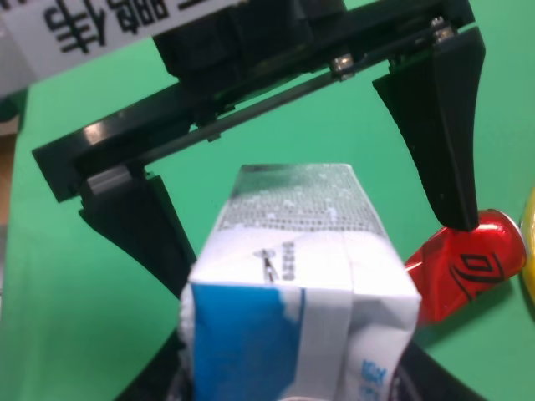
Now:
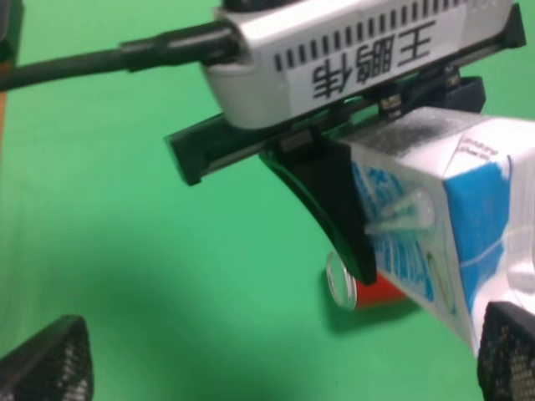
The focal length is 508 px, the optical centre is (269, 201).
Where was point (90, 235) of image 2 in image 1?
[97, 269]
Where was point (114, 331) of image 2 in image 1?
[124, 368]
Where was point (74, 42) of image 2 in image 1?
[78, 81]
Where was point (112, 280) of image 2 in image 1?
[120, 314]
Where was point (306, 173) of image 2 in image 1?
moved
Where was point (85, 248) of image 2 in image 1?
[92, 283]
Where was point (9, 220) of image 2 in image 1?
[18, 260]
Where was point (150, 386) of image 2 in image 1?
out of view
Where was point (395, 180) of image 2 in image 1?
moved
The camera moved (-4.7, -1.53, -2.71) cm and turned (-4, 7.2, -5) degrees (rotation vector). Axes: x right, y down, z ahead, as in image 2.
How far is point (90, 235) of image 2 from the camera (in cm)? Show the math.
Match in image 1: (97, 269)
Lens distortion: small
Without the rotation = (97, 269) rotated by (4, -7.2, 5) degrees = (20, 217)
Disparity in x = 20 - 90 = -70 px
Pixels from centre = 20 - 269 = -249 px
Depth = (focal length * move right - pixels from centre * move ahead) / disparity = (508 * (-4.7) - (-249) * (-2.71)) / (-70) = (-2387.6 - 674.79) / (-70) = -3062.39 / (-70) = 43.7 cm
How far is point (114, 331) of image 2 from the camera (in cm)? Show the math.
Match in image 1: (124, 368)
Lens distortion: small
Without the rotation = (124, 368) rotated by (4, -7.2, 5) degrees = (43, 320)
Disparity in x = 43 - 114 = -71 px
Pixels from centre = 43 - 269 = -226 px
Depth = (focal length * move right - pixels from centre * move ahead) / disparity = (508 * (-4.7) - (-226) * (-2.71)) / (-71) = (-2387.6 - 612.46) / (-71) = -3000.06 / (-71) = 42.3 cm
